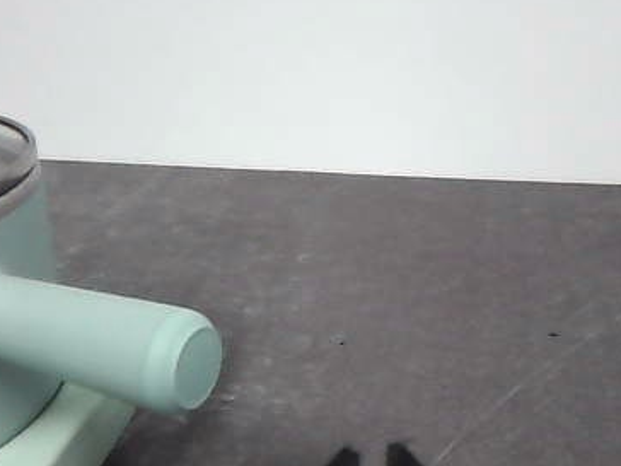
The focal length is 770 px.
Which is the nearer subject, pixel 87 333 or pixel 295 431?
pixel 87 333

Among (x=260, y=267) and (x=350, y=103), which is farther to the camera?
(x=350, y=103)

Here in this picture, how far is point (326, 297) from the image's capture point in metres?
0.501

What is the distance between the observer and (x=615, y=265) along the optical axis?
541 mm

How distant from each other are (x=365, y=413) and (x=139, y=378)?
18.9 cm

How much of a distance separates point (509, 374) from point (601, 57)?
14.79 inches

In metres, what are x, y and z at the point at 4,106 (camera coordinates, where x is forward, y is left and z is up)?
(0.784, 0.294, 0.121)

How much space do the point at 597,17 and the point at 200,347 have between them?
55.8 centimetres

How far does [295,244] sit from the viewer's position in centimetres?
58.4

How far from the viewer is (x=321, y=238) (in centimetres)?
59.4

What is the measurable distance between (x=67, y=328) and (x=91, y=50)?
22.42 inches

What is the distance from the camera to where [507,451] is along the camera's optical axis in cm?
35.0

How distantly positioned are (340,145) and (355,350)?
0.336 metres

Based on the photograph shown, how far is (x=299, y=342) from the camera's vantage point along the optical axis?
45.0cm

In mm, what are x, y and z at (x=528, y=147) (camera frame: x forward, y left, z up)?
(709, -202, 80)

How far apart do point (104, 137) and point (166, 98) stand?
77 mm

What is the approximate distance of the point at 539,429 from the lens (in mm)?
365

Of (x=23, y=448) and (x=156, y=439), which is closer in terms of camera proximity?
(x=23, y=448)

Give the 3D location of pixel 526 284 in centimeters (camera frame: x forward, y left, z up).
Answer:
(51.4, -14.7, -3.5)

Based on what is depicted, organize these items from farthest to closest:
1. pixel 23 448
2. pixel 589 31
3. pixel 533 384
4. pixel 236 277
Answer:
pixel 589 31 > pixel 236 277 > pixel 533 384 > pixel 23 448

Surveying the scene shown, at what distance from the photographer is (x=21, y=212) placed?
27.5 cm

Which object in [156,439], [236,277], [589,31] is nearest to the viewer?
[156,439]

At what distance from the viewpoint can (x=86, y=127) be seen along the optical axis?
2.550 feet
